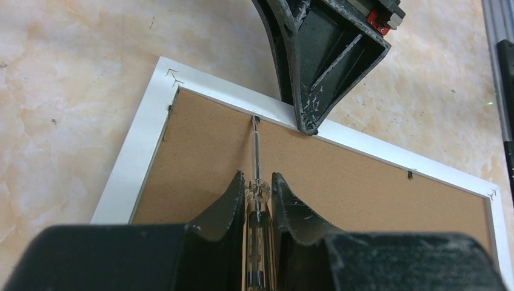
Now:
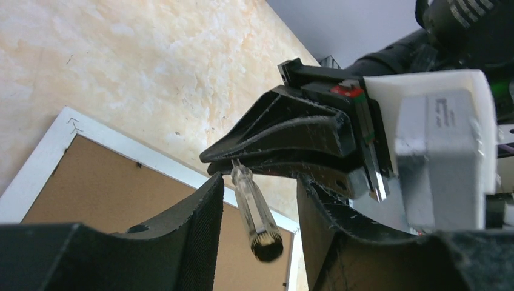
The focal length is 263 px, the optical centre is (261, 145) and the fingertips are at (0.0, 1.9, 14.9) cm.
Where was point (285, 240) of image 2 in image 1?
[475, 207]
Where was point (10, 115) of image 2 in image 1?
[104, 96]
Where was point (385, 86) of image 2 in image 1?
out of view
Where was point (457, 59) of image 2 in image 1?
out of view
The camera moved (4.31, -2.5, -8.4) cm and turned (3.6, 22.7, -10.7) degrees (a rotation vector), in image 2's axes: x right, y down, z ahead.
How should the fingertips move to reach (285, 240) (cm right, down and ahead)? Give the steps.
Match in image 1: (475, 207)
Lens distortion: small
Without the rotation = (475, 207) rotated by (-3.6, -22.7, 10.7) degrees = (328, 235)
Disparity in x = 328 - 285 = 43 px
Pixels from centre = 328 - 261 = 67 px
Depth = (focal length * move right - pixels from centre * move ahead) / disparity = (263 * 4.31 - 67 * (-8.4)) / 43 = (1133.53 - (-562.8)) / 43 = 1696.33 / 43 = 39.4 cm
Right of the camera = (x - centre x) * depth / focal length = (285 - 261) * 39.4 / 263 = 3.6 cm
Down from the camera = (y - centre y) * depth / focal length = (240 - 145) * 39.4 / 263 = 14.2 cm
Offset = (right, down, depth) - fingertips = (3.6, 14.2, 39.4) - (0.0, 1.9, 14.9) = (3.6, 12.3, 24.5) cm
Would the fingertips close on that exact spot? no
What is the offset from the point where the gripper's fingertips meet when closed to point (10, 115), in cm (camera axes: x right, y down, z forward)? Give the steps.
Match in image 1: (104, 96)
Lens distortion: small
Without the rotation = (104, 96) rotated by (-3.6, -22.7, 10.7) degrees = (-70, 44)
Disparity in x = -70 - 10 = -80 px
Pixels from centre = -70 - 261 = -331 px
Depth = (focal length * move right - pixels from centre * move ahead) / disparity = (263 * 4.31 - (-331) * (-8.4)) / (-80) = (1133.53 - 2780.4) / (-80) = -1646.87 / (-80) = 20.6 cm
Right of the camera ≈ -19.9 cm
Down from the camera ≈ -2.4 cm
Offset = (right, down, depth) - fingertips = (-19.9, -2.4, 20.6) - (0.0, 1.9, 14.9) = (-19.9, -4.3, 5.7) cm
Would the fingertips close on that exact spot? no
